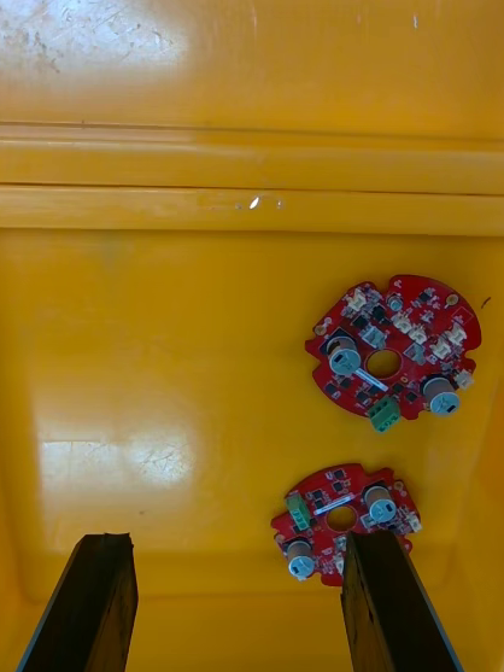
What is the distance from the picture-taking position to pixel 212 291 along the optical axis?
0.248m

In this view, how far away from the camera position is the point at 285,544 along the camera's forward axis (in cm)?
31.2

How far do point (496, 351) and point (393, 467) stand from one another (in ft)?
0.310

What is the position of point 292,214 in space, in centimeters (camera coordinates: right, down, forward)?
(1.5, -4.5, 17.4)

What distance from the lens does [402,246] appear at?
0.245 metres

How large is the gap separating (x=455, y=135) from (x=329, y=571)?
0.894ft

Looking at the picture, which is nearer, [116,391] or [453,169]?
[453,169]

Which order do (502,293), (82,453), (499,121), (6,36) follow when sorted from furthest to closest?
(82,453), (502,293), (499,121), (6,36)

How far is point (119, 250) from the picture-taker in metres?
0.236

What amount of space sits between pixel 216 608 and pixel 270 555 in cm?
5.6

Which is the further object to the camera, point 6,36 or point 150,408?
point 150,408

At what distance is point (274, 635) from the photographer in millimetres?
322

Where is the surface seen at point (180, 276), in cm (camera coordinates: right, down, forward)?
(-3.7, -3.1, 24.4)

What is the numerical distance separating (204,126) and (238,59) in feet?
0.105

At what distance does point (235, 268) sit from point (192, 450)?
0.382ft

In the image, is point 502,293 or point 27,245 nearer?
point 27,245

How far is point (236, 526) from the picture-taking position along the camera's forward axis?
0.314 meters

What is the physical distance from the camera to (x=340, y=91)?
21.6 centimetres

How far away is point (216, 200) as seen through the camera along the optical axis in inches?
6.69

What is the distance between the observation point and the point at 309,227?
0.580ft

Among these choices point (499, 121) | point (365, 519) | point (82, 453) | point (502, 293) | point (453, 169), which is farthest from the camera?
point (365, 519)

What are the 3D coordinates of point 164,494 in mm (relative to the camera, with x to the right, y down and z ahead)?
(-55, 100, 300)

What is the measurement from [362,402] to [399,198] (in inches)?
5.45
